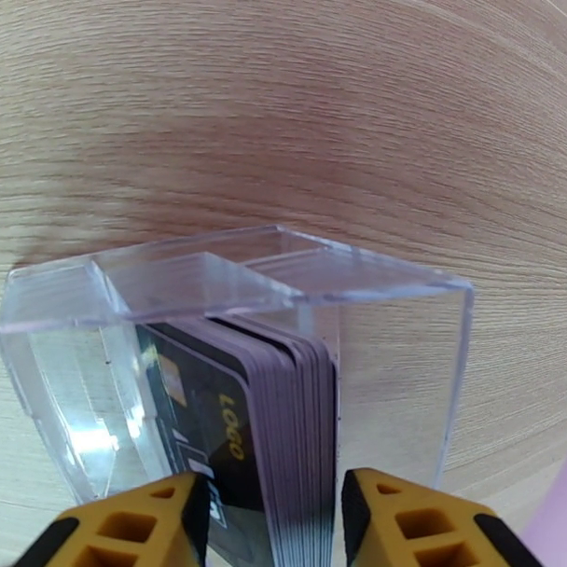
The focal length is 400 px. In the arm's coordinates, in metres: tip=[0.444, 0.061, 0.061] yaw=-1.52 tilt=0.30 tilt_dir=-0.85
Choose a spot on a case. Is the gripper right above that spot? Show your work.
Case: pixel (392, 317)
Where the gripper would land: (279, 487)
Error right in the picture ~ 0.057 m
Error up in the picture ~ 0.023 m
Picture right, in the arm's axes = (cos(yaw), sin(yaw)) = (cos(-1.52), sin(-1.52)) = (0.051, -0.999)
Picture up, in the arm's axes = (-sin(yaw), cos(yaw)) = (0.999, 0.051)
Move = error right * picture right + error up * picture up = 0.057 * (0.051, -0.999) + 0.023 * (0.999, 0.051) = (0.026, -0.056) m
Goal = tip + move = (0.444, 0.061) + (0.026, -0.056) = (0.470, 0.005) m
Length of the move = sqrt(0.026**2 + (-0.056)**2) = 0.062 m
Lined up (within 0.02 m)? 0.062 >= 0.02, so no
